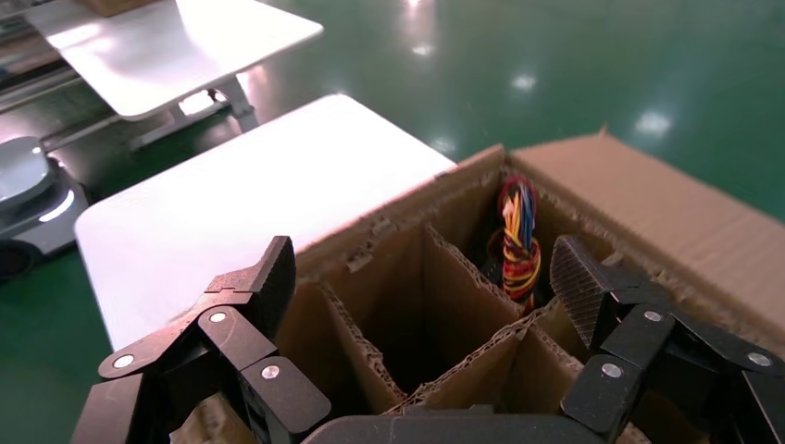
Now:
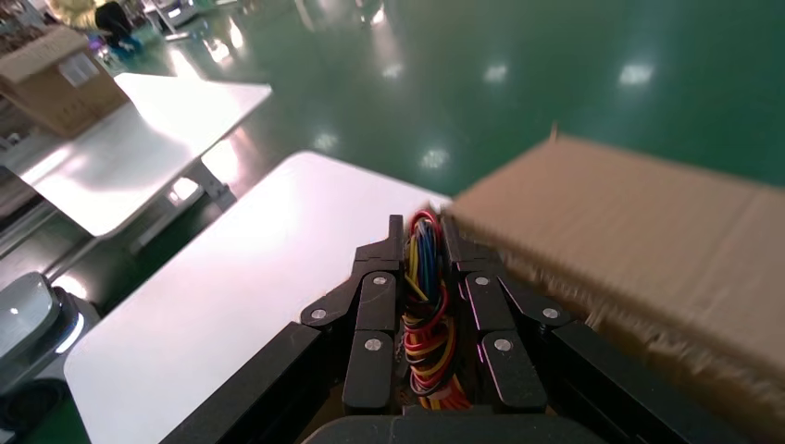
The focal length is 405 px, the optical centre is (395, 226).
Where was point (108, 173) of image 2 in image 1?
[138, 61]
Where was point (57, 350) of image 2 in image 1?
[41, 218]
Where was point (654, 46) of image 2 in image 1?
[678, 99]
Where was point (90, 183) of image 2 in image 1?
[117, 66]
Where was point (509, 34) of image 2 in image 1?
[549, 47]
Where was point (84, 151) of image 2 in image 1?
[116, 33]
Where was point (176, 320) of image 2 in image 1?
[190, 211]
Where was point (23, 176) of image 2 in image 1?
[49, 38]
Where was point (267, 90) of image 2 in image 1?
[320, 27]
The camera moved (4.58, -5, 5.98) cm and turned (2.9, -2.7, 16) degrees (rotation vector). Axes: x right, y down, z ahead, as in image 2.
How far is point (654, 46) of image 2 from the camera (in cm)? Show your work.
In image 1: (678, 99)
Lens distortion: small
Without the rotation = (678, 99) rotated by (-2.9, 2.7, -16) degrees = (657, 41)
Shift in y = 41 - 46 = -5 px, too small to triangulate
Depth by eye ≈ 179.8 cm
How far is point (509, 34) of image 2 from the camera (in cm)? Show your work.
In image 1: (549, 47)
Lens distortion: small
Without the rotation = (549, 47) rotated by (-2.9, 2.7, -16) degrees = (515, 31)
Shift in x = 515 - 509 = 6 px, too small to triangulate
Depth by eye ≈ 227.6 cm
